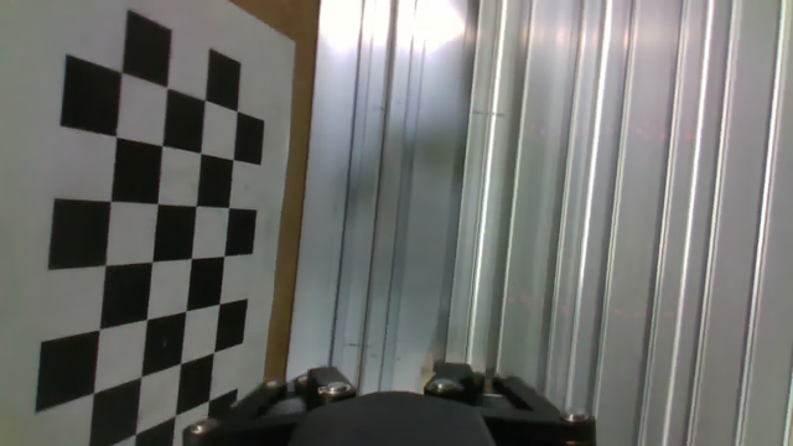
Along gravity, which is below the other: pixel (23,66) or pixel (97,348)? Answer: Pixel (97,348).
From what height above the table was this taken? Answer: 0.425 m.
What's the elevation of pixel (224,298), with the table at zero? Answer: 0.081 m.
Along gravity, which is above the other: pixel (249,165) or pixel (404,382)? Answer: Pixel (249,165).
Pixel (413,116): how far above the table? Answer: 0.000 m.
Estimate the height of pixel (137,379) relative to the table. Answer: 0.141 m.
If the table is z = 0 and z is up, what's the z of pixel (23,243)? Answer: 0.204 m.
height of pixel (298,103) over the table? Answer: 0.018 m.
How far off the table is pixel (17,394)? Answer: 0.203 m.
